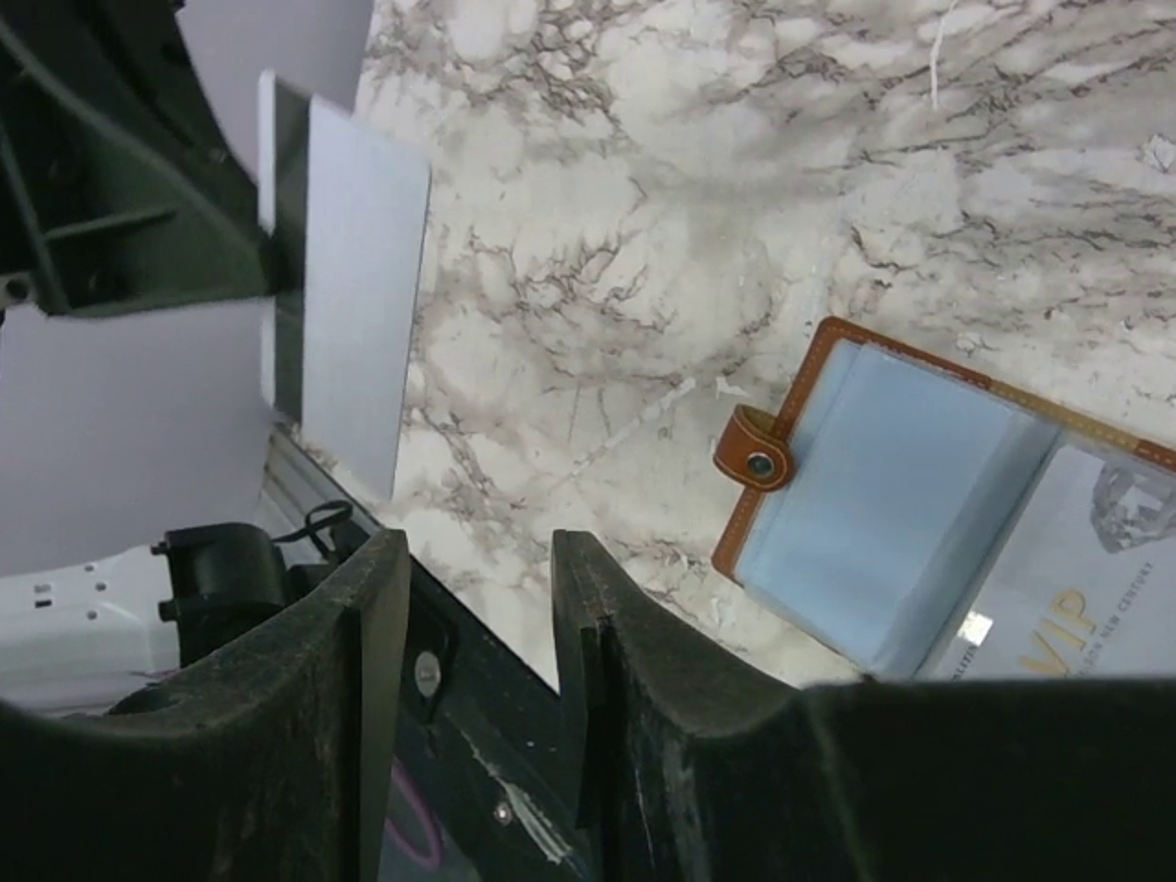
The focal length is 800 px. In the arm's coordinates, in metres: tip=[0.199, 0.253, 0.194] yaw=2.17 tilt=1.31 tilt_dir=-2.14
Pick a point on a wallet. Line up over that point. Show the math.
Wallet: pixel (985, 541)
Going straight down, the gripper lands at: (939, 570)
Gap right in the image: about 0.014 m
Gap up in the image: about 0.008 m
Image right, in the arm's axes = (cos(yaw), sin(yaw)) = (cos(2.17), sin(2.17)) = (-0.564, 0.826)
Image up, in the arm's axes = (-sin(yaw), cos(yaw)) = (-0.826, -0.564)
Move = gap right * image right + gap up * image up = 0.014 * (-0.564, 0.826) + 0.008 * (-0.826, -0.564) = (-0.015, 0.007) m
Target = tip + move = (0.199, 0.253) + (-0.015, 0.007) = (0.184, 0.260) m
Distance to move = sqrt((-0.015)^2 + 0.007^2) = 0.017 m
Lined up already (within 0.02 m)? 0.017 < 0.02, so yes
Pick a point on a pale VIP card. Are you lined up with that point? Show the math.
Pale VIP card: pixel (1132, 570)
Going straight down, the gripper lands at: (939, 570)
Gap right in the image: about 0.049 m
Gap up in the image: about -0.003 m
Image right, in the arm's axes = (cos(yaw), sin(yaw)) = (cos(2.17), sin(2.17)) = (-0.564, 0.826)
Image up, in the arm's axes = (-sin(yaw), cos(yaw)) = (-0.826, -0.564)
Move = gap right * image right + gap up * image up = 0.049 * (-0.564, 0.826) + (-0.003) * (-0.826, -0.564) = (-0.025, 0.042) m
Target = tip + move = (0.199, 0.253) + (-0.025, 0.042) = (0.174, 0.295) m
Distance to move = sqrt((-0.025)^2 + 0.042^2) = 0.049 m
Lined up (within 0.02 m)? 0.049 >= 0.02, so no
